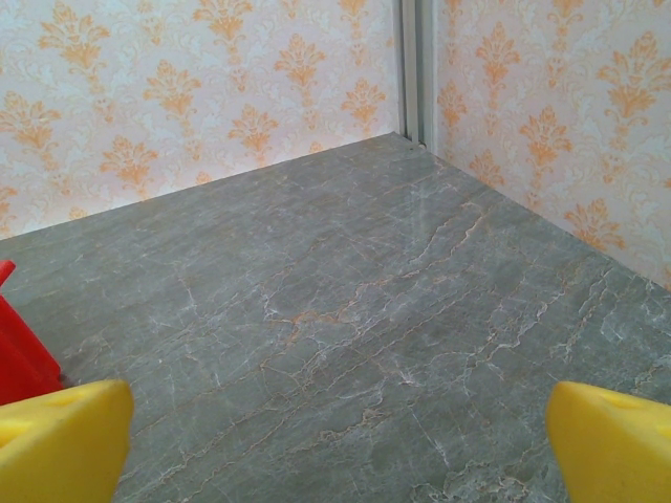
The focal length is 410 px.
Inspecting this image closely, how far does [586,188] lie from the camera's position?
339mm

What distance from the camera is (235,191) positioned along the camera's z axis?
0.435 metres

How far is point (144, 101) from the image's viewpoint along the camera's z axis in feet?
1.399

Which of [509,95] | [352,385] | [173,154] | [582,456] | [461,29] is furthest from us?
[173,154]

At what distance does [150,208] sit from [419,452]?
36.5 centimetres

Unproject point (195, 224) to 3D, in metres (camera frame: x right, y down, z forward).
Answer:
(-0.136, -0.022, 0.386)

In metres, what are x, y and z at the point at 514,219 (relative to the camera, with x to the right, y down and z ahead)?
(0.139, -0.023, 0.326)

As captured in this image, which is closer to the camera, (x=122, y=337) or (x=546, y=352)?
(x=546, y=352)

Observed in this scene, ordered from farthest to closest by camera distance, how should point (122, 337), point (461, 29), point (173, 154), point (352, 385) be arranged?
point (173, 154) > point (461, 29) > point (122, 337) > point (352, 385)

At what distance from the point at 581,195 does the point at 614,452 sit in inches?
12.86

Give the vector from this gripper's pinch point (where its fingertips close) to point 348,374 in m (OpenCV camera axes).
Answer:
(0.004, 0.034, 0.130)

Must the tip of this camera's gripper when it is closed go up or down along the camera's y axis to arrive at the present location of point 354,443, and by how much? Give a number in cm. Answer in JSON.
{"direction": "down", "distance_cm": 5.6}

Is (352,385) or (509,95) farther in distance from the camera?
(509,95)

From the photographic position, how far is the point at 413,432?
0.191m

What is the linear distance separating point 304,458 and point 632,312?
199 mm

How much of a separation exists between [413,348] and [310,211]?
0.186 meters

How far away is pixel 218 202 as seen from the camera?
0.418 meters

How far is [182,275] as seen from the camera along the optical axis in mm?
319

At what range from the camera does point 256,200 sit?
0.410 m

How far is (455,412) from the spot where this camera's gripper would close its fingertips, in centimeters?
12.5

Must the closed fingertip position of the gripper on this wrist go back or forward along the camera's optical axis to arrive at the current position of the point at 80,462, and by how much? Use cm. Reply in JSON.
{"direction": "back", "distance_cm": 1.8}

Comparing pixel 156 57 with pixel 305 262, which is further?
pixel 156 57

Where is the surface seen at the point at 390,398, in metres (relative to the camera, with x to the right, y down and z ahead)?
(0.026, 0.076, 0.207)

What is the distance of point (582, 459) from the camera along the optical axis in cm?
8.1

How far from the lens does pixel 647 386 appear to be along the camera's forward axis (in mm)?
195

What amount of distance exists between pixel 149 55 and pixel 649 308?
0.470 m

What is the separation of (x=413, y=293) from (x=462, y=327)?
41 millimetres
